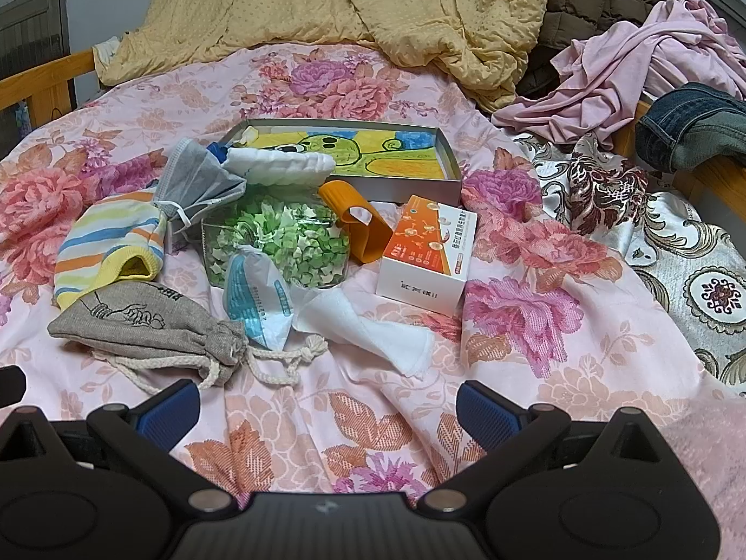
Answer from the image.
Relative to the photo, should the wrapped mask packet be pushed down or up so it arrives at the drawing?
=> Up.
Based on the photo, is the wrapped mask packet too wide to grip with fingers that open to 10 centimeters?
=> No.
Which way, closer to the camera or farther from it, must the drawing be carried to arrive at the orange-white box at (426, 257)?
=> Closer.
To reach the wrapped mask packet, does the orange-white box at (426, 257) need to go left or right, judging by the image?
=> Left.
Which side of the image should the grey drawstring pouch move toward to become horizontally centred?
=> Right.
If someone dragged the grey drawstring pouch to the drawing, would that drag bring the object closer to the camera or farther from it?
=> Farther.
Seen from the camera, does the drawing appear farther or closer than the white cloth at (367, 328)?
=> Farther.
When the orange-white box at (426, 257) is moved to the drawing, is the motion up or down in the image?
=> Up.
